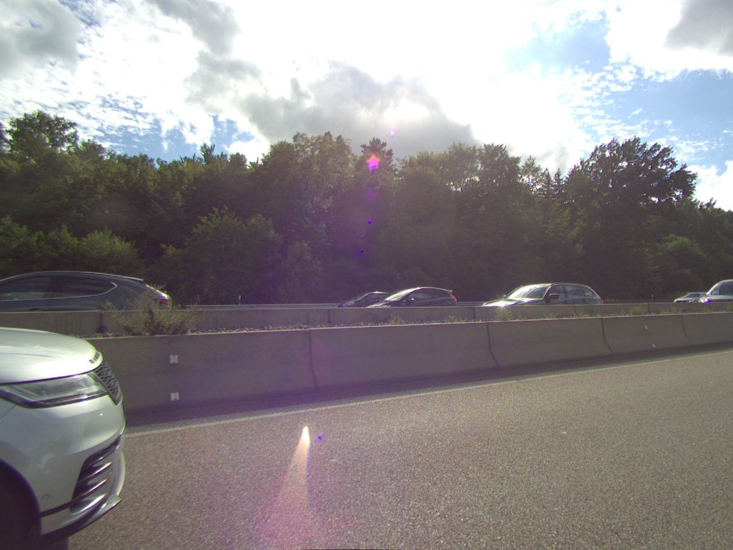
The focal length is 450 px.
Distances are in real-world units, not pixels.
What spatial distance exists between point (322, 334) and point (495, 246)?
184ft

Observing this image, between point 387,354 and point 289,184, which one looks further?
point 289,184

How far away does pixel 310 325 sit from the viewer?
279 inches

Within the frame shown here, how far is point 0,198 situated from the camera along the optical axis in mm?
35031

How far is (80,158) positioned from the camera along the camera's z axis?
3768 cm

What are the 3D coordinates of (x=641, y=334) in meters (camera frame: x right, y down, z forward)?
(6.46, 1.36, 10.81)

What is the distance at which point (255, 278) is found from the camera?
35.3m

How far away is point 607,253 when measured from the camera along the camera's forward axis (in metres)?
69.6

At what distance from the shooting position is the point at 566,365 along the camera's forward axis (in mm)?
8178

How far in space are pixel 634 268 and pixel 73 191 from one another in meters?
82.0

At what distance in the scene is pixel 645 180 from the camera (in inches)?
2577

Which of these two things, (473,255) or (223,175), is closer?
(223,175)

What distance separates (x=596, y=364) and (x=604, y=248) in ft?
236

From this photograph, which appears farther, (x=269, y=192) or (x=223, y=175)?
(x=269, y=192)

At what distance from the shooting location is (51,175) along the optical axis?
34.4 meters

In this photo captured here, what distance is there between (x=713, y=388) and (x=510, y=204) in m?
58.7

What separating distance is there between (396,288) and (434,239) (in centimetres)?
1111

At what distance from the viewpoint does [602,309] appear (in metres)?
12.4

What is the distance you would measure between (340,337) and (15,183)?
4168 cm

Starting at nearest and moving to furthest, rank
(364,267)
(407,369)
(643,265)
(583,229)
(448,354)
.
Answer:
(407,369)
(448,354)
(364,267)
(583,229)
(643,265)

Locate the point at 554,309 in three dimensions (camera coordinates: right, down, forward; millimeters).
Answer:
(4624, 809, 11273)

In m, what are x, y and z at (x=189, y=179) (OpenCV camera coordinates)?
(-17.39, -8.98, 43.79)

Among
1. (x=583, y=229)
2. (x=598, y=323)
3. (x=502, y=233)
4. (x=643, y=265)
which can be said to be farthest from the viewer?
(x=643, y=265)
